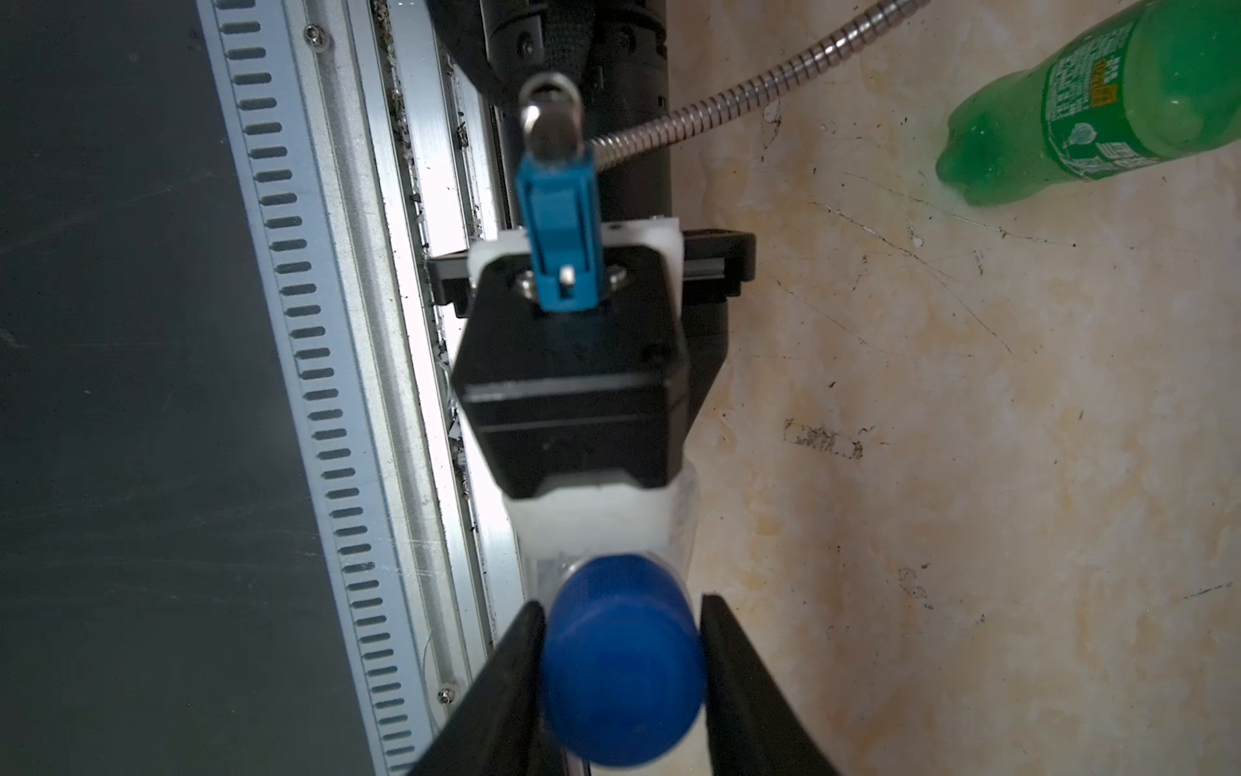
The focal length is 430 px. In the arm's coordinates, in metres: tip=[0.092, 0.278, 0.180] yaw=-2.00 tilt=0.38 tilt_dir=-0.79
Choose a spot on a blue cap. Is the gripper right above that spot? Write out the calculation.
Blue cap: pixel (622, 650)
Where the gripper would land: (627, 629)
Error right in the picture ≈ -0.004 m
Error up in the picture ≈ 0.010 m (as if seen from straight overhead; perspective puts the point's pixel below the landing spot)
Picture right, in the arm's axes = (cos(yaw), sin(yaw)) = (cos(-2.00), sin(-2.00)) = (-0.416, -0.909)
Picture up, in the arm's axes = (-sin(yaw), cos(yaw)) = (0.909, -0.416)
Move = error right × picture right + error up × picture up = -0.004 × (-0.416, -0.909) + 0.010 × (0.909, -0.416) = (0.011, -0.001) m
Target = tip + move = (0.092, 0.278) + (0.011, -0.001) = (0.103, 0.277) m
Distance to move = √(0.011² + (-0.001)²) = 0.011 m
Lined up (within 0.02 m)? 0.011 < 0.02, so yes
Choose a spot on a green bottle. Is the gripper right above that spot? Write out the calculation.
Green bottle: pixel (1131, 101)
Where the gripper would land: (627, 629)
Error right in the picture ≈ 0.206 m
Error up in the picture ≈ 0.144 m
Picture right, in the arm's axes = (cos(yaw), sin(yaw)) = (cos(-2.00), sin(-2.00)) = (-0.416, -0.909)
Picture up, in the arm's axes = (-sin(yaw), cos(yaw)) = (0.909, -0.416)
Move = error right × picture right + error up × picture up = 0.206 × (-0.416, -0.909) + 0.144 × (0.909, -0.416) = (0.045, -0.247) m
Target = tip + move = (0.092, 0.278) + (0.045, -0.247) = (0.137, 0.031) m
Distance to move = √(0.045² + (-0.247)²) = 0.251 m
Lined up (within 0.02 m)? 0.251 ≥ 0.02, so no
